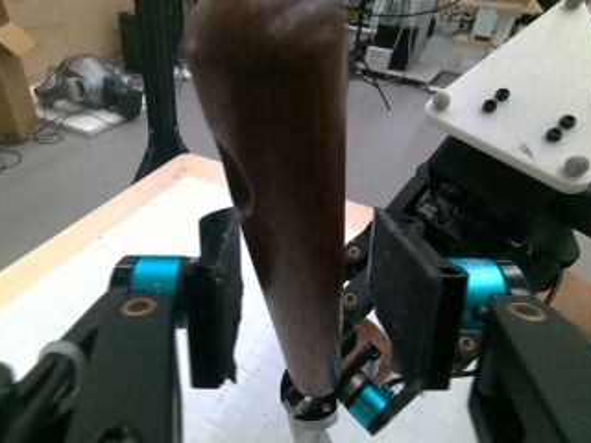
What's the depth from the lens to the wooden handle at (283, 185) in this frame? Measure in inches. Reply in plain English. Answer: It's roughly 2.5 in from the lens.
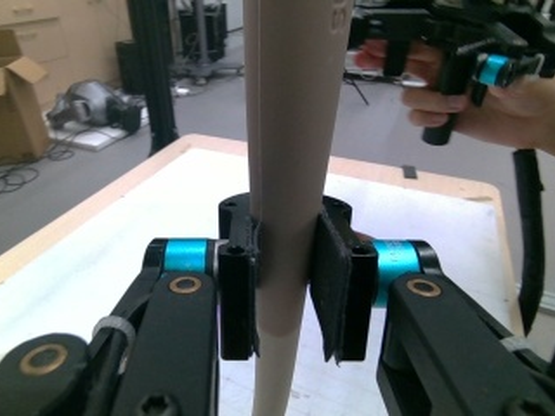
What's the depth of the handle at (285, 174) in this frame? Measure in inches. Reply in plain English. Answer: It's roughly 3.2 in from the lens.
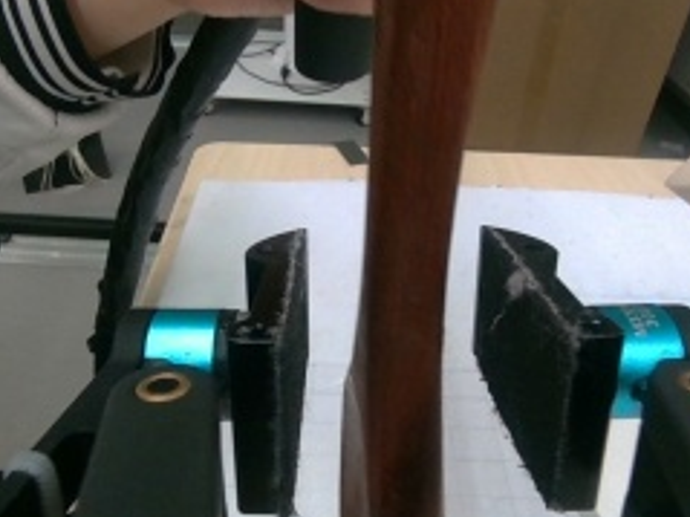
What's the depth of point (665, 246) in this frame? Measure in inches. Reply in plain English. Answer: It's roughly 18.5 in from the lens.
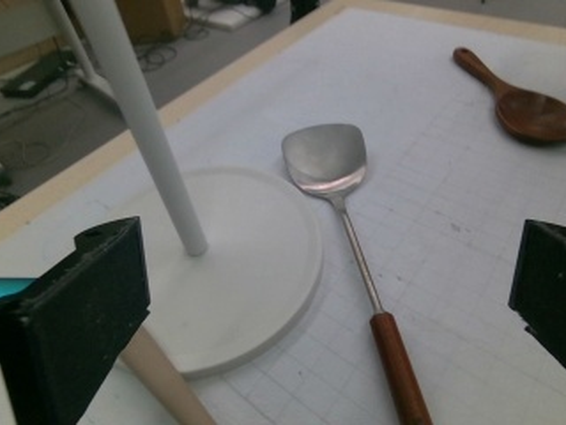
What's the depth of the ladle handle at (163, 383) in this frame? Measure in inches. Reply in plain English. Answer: It's roughly 9.2 in from the lens.
